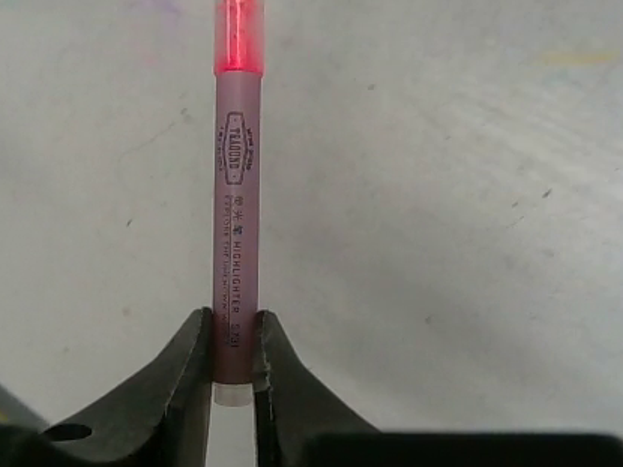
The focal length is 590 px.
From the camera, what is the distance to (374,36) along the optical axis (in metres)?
0.218

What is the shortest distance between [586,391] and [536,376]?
0.053 ft

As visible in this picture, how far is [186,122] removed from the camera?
0.779 feet

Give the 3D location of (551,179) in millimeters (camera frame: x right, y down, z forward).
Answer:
(80, -18, 205)

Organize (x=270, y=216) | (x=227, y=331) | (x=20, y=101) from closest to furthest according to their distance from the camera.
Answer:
(x=227, y=331) < (x=270, y=216) < (x=20, y=101)

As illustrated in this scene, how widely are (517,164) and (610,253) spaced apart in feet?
0.137

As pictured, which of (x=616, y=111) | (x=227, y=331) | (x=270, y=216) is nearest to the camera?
(x=227, y=331)

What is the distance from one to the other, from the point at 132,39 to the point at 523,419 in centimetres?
21.0

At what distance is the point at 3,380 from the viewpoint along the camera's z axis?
266 millimetres

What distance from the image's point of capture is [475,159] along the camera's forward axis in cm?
21.0

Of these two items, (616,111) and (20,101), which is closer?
(616,111)

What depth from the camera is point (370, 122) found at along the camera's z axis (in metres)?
0.219

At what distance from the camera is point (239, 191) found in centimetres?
13.9

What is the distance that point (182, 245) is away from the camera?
0.785 ft

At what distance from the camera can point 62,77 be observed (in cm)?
25.1

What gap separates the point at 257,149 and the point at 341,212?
0.279 feet

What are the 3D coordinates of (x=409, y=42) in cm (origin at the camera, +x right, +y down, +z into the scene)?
(3.4, -6.7, 21.5)

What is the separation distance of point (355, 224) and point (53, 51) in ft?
0.503

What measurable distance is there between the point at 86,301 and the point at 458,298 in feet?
0.515

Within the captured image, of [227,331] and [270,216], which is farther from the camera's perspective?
[270,216]

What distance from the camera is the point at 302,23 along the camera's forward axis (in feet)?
0.736

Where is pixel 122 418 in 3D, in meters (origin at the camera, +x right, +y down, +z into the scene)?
(-0.026, 0.026, 0.079)
